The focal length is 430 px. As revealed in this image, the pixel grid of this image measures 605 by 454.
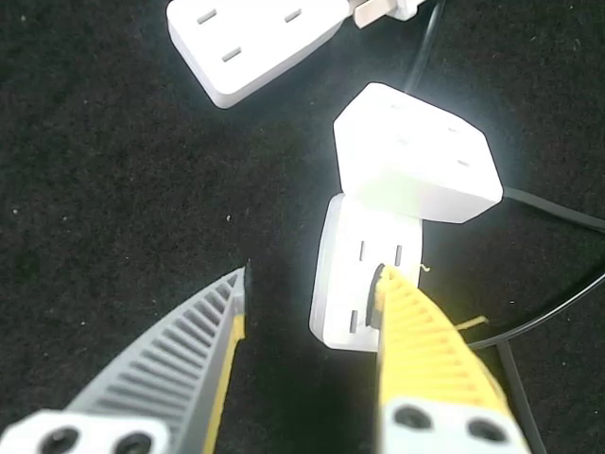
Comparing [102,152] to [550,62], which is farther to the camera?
[550,62]

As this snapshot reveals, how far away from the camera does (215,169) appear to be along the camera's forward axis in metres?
0.145

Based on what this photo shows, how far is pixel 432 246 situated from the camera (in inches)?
6.23

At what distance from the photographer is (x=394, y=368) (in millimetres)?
96

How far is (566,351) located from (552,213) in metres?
0.055

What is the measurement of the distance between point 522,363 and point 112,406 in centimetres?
15.0

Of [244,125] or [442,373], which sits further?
[244,125]

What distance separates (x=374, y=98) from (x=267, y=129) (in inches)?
1.66

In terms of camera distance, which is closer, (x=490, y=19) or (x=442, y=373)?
(x=442, y=373)

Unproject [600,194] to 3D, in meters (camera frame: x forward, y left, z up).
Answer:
(0.170, -0.122, 0.011)

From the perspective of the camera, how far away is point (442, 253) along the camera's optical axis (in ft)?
0.522

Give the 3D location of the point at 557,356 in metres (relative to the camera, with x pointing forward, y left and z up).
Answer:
(0.168, -0.104, -0.053)

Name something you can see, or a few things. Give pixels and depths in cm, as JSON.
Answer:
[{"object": "white socket", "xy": [352, 256], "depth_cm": 13.3}]

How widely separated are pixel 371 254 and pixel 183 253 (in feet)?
0.203

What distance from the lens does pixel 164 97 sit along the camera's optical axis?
14.3cm

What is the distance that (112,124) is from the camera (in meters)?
0.140

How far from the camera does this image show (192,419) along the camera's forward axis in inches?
3.08

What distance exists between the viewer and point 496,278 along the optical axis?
163 mm
